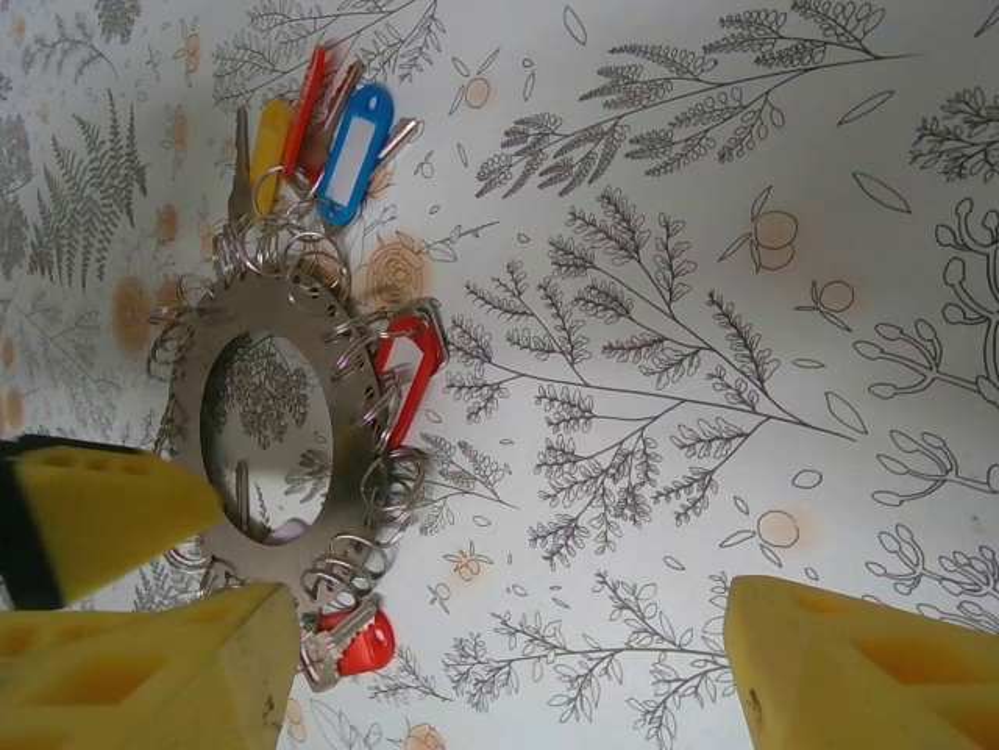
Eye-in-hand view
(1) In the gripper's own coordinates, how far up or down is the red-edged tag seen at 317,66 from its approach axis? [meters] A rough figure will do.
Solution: 0.08 up
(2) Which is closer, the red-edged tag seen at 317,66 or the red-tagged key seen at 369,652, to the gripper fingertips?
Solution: red-tagged key
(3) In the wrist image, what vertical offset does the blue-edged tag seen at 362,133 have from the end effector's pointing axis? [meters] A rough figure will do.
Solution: 0.06 up
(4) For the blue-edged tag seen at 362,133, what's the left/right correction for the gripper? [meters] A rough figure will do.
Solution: 0.05 to the left
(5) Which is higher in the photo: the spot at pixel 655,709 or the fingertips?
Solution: the fingertips
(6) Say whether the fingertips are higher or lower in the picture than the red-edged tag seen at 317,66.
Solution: lower
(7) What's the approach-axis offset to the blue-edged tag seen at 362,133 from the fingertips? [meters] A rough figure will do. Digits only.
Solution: 0.16
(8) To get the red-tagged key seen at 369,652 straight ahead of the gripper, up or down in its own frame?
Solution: down
